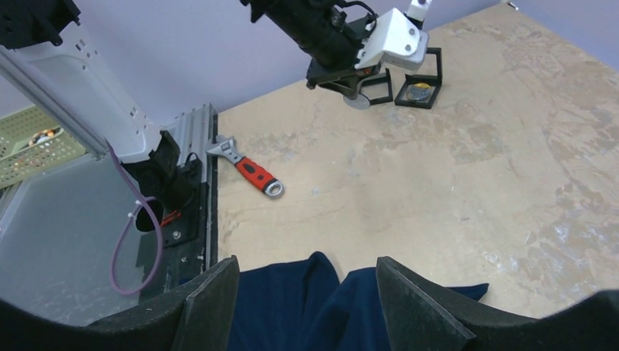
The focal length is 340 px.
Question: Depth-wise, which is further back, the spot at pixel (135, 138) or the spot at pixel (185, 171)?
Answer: The spot at pixel (185, 171)

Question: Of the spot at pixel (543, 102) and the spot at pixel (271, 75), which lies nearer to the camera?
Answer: The spot at pixel (543, 102)

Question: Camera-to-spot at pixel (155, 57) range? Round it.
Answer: Roughly 29 in

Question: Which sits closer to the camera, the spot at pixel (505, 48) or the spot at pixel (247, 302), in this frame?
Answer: The spot at pixel (247, 302)

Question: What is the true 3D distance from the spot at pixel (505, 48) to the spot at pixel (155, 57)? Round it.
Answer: Roughly 28 in

